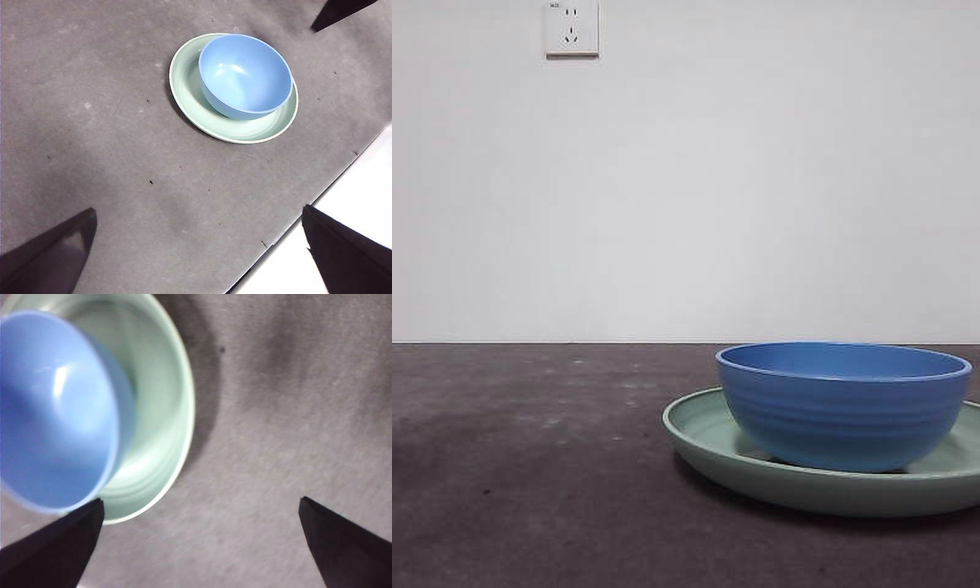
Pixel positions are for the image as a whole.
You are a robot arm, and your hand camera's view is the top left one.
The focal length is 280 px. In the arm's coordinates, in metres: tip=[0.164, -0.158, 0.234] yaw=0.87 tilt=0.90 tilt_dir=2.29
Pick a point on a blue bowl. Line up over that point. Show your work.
Blue bowl: at (246, 73)
Spot straight below the gripper: (167, 271)
Error right in the picture: about 0.106 m
Error up in the picture: about 0.287 m
Picture right, in the arm's axes = (cos(yaw), sin(yaw)) = (cos(0.87), sin(0.87)) = (0.645, 0.764)
Picture up, in the arm's axes = (-sin(yaw), cos(yaw)) = (-0.764, 0.645)
Move = error right * picture right + error up * picture up = 0.106 * (0.645, 0.764) + 0.287 * (-0.764, 0.645) = (-0.151, 0.266) m
New position = tip + move = (0.164, -0.158) + (-0.151, 0.266) = (0.013, 0.108) m
Distance to move = sqrt((-0.151)^2 + 0.266^2) = 0.306 m
Lined up before the move (within 0.02 m)? 0.306 >= 0.02, so no
